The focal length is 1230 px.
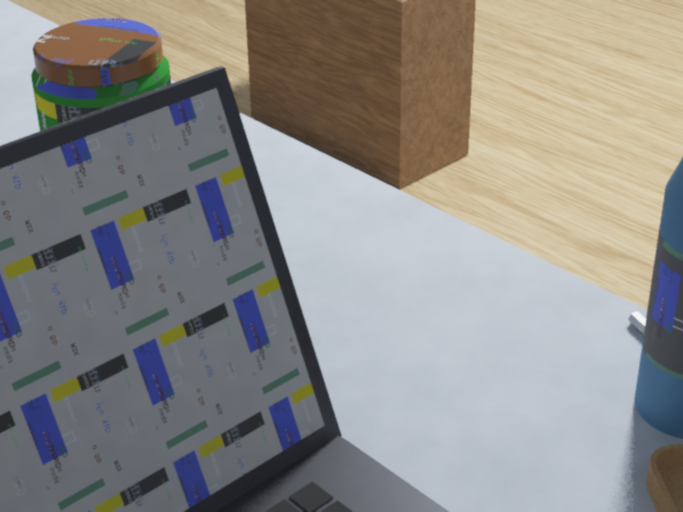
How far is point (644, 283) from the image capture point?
192.6 centimetres

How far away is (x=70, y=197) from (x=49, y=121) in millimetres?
229

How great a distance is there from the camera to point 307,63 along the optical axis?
224.0 centimetres

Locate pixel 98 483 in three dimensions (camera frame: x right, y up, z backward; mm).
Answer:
(-114, -106, -578)

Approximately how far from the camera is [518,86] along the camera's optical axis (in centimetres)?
254.6

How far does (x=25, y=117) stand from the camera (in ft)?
3.377

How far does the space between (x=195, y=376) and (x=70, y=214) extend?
0.340 ft

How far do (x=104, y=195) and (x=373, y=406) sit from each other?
0.215 meters

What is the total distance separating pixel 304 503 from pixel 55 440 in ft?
0.434

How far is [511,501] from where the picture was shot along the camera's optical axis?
640 millimetres

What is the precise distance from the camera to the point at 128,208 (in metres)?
0.585

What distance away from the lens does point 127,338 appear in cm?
58.6

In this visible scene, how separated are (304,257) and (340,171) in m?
0.125

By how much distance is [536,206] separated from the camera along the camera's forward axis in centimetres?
213.2

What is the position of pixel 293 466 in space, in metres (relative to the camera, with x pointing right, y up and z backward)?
(-0.025, -0.110, -0.646)

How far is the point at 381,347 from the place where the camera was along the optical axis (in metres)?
0.753

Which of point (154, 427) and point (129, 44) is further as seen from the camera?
point (129, 44)

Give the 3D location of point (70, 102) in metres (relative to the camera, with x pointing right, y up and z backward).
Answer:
(-0.167, 0.095, -0.762)
